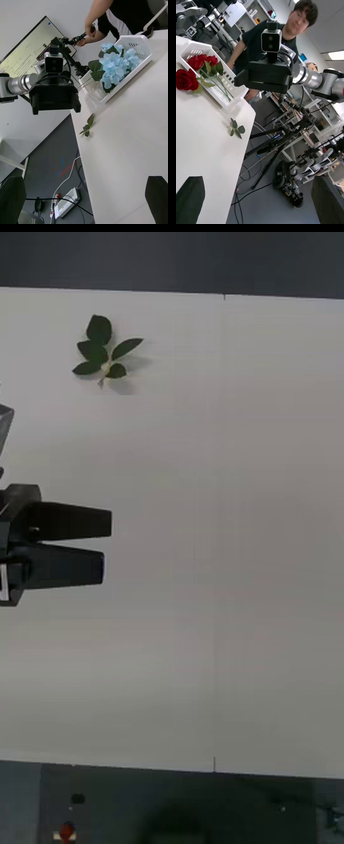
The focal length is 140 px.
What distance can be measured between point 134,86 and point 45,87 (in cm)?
45.3

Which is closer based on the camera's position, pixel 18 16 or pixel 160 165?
pixel 160 165

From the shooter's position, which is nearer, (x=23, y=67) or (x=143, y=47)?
(x=143, y=47)

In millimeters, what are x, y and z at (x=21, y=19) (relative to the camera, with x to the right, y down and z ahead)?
(-857, -1329, 1933)

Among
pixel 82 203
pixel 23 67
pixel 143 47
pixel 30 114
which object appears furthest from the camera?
pixel 30 114

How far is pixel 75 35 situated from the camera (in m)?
2.193

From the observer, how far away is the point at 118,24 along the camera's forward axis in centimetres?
112.6

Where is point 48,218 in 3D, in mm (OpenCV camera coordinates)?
(-392, 1217, 1564)

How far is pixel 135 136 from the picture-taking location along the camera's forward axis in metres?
0.470

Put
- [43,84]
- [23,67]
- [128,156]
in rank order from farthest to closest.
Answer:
[23,67]
[128,156]
[43,84]

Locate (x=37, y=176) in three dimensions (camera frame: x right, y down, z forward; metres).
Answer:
(-0.763, 1.083, 2.320)

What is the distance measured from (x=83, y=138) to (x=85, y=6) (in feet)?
7.183

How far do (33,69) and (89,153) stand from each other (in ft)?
5.485

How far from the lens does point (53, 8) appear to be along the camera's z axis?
77.15 inches

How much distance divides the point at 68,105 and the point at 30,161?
115.30 inches

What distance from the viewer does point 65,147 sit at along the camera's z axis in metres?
2.210

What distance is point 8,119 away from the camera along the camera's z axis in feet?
8.488

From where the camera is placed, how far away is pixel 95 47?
237.3cm

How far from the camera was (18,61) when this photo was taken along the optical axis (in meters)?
1.784

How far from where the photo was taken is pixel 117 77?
0.633 meters

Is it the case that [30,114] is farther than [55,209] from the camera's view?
Yes

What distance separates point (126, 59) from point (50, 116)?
2299 millimetres

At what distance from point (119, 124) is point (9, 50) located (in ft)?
7.228
